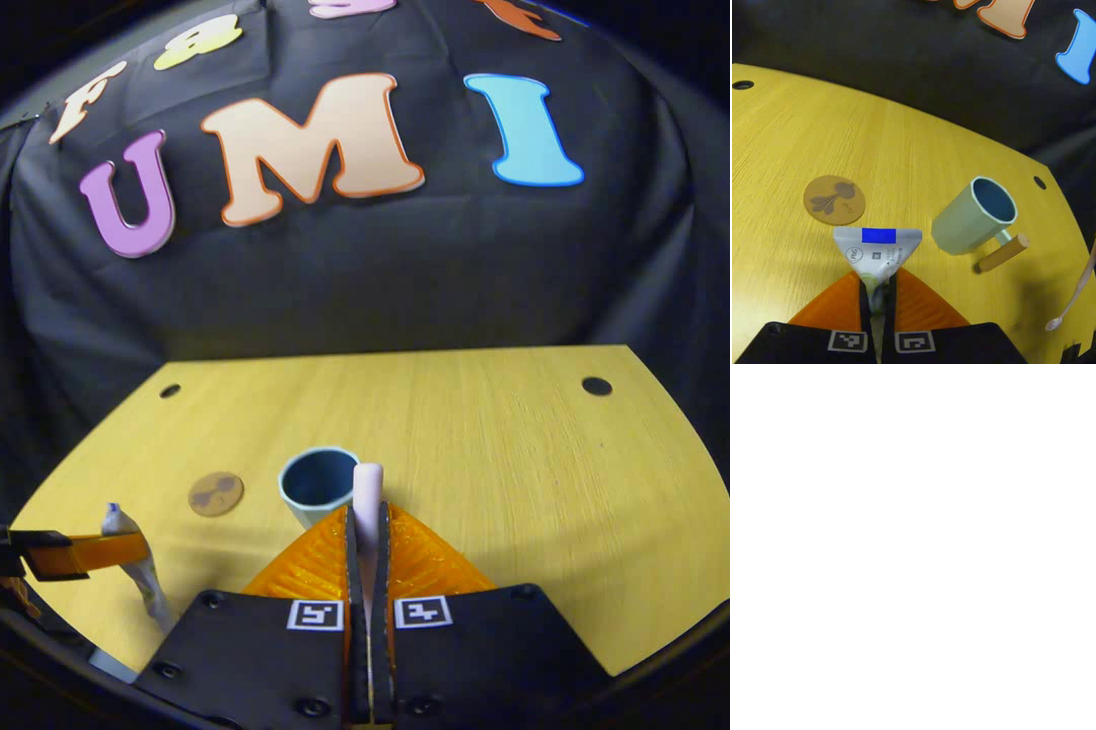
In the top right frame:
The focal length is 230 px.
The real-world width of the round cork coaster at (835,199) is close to 8.2 cm.
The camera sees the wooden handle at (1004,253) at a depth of 22.4 cm.
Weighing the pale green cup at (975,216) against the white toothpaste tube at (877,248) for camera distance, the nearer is the white toothpaste tube.
